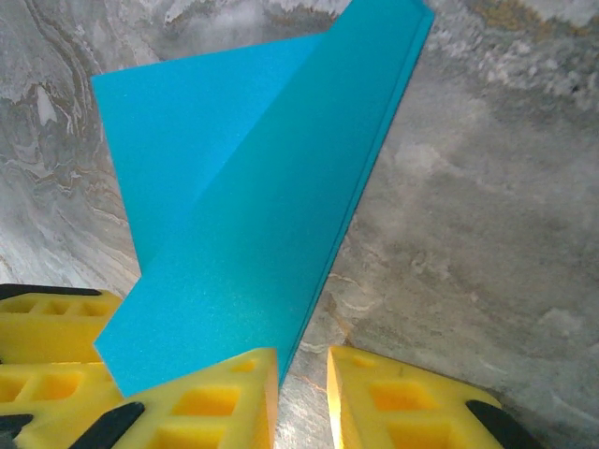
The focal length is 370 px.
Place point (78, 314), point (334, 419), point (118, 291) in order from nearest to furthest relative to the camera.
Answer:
point (334, 419) → point (78, 314) → point (118, 291)

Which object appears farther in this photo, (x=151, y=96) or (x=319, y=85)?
(x=151, y=96)

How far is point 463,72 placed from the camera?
0.06 m

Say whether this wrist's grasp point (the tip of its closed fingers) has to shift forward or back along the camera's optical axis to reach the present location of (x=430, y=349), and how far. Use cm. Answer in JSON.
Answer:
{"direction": "back", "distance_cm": 1.7}

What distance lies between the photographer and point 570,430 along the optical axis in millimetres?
63

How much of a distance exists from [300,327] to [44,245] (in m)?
0.20

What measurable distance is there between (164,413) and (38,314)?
9.8 cm

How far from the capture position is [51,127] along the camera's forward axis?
0.17m

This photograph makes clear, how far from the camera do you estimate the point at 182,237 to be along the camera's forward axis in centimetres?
11.2

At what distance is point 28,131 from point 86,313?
0.394 ft

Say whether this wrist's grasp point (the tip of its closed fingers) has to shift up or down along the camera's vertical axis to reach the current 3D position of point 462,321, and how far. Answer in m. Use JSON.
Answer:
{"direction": "up", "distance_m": 0.017}

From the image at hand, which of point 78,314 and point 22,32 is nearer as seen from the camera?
point 78,314

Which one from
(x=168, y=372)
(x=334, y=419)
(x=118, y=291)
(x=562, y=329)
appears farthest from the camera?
(x=118, y=291)

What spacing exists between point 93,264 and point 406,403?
0.17 m

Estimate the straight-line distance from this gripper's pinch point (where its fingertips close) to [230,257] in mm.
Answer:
35

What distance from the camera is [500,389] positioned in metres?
0.07

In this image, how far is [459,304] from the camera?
0.230 feet

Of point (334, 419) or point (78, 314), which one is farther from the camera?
point (78, 314)

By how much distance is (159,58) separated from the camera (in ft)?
0.36

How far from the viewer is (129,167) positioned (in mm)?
136

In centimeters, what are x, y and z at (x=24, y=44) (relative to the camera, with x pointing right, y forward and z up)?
(-13.1, 17.1, 8.6)

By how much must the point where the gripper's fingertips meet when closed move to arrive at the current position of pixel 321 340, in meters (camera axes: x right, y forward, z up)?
(0.004, 0.001, 0.006)

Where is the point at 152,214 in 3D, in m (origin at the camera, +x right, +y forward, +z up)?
(-0.055, 0.135, 0.004)

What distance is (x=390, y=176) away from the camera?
0.239 ft

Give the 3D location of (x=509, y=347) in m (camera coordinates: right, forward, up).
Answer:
(0.038, 0.066, -0.022)

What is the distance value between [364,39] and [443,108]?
2.0 cm

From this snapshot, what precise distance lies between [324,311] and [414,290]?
2.6 cm
